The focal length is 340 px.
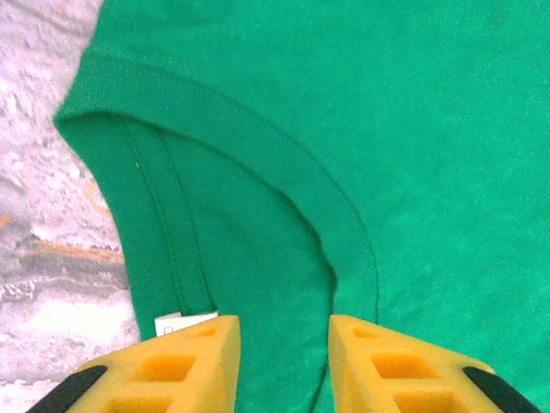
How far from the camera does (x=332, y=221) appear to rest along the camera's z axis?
0.455 ft

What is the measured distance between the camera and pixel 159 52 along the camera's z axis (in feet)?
0.402

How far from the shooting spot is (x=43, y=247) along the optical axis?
4.46 inches

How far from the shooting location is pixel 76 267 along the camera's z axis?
11.6 cm

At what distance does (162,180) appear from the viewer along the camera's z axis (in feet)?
0.403

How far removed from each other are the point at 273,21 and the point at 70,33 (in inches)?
2.93

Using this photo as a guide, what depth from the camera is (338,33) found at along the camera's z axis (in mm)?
141

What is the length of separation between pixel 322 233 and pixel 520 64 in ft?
0.434

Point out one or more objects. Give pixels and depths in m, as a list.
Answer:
- collar (284, 189): 0.133 m

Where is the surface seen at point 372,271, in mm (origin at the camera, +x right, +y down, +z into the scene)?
(40, 27, 144)

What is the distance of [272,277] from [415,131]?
0.091 m

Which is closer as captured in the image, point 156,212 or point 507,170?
point 156,212

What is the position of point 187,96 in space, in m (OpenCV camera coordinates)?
(-0.034, -0.041, 0.124)

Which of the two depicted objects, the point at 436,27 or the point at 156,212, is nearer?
the point at 156,212

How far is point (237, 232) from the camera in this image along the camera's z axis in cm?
13.0

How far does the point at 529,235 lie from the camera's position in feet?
0.543

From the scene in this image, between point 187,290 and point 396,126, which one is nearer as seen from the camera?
point 187,290

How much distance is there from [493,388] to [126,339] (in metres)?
0.111
